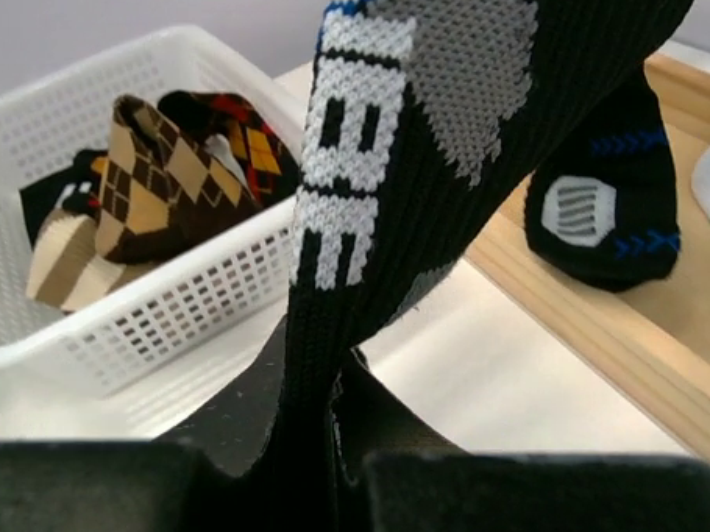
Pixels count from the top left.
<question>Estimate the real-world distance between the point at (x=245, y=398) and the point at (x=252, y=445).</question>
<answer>approximately 0.020m</answer>
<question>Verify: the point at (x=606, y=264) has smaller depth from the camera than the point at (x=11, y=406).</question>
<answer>yes</answer>
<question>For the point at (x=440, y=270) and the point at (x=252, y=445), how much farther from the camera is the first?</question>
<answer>approximately 0.025m</answer>
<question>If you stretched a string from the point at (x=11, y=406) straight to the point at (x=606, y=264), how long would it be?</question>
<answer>approximately 0.407m</answer>
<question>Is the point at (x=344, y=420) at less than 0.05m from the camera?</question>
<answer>no</answer>
